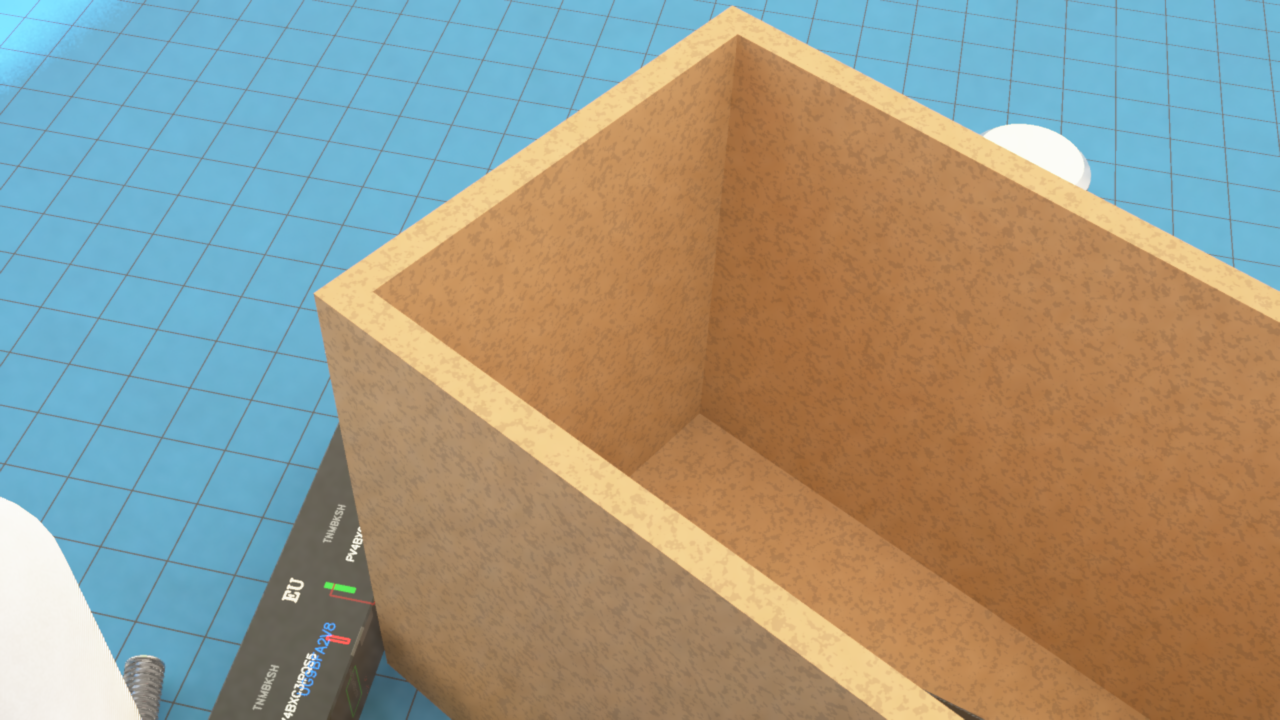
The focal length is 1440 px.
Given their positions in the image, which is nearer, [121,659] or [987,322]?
[987,322]

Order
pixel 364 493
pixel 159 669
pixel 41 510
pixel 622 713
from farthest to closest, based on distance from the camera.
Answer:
pixel 41 510
pixel 159 669
pixel 364 493
pixel 622 713

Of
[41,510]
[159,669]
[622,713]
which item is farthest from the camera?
[41,510]

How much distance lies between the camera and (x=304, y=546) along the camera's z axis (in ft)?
1.916

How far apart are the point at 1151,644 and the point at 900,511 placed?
0.377 ft

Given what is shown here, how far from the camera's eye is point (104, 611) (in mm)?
607

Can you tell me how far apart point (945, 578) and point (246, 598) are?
30.0 cm

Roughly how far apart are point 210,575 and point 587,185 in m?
0.258

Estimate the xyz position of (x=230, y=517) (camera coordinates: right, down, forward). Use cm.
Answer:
(-18.2, 7.0, 64.0)

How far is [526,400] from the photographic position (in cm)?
54.3

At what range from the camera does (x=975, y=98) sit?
853mm

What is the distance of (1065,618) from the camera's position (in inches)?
23.06

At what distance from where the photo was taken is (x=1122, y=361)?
486 mm

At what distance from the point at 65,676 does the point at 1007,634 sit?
40.0 centimetres

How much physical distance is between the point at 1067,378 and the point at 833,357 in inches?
4.31

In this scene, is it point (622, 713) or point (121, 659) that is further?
point (121, 659)

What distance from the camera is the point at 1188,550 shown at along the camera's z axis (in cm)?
51.6

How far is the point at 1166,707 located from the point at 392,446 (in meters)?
0.330

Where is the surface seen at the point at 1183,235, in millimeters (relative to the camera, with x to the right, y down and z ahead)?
(294, -67, 781)

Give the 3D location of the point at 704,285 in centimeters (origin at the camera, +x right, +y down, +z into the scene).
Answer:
(2.7, -3.2, 61.3)

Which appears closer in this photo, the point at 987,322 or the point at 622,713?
the point at 622,713

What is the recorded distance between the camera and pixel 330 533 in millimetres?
589

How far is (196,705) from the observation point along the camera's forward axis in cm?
58.0
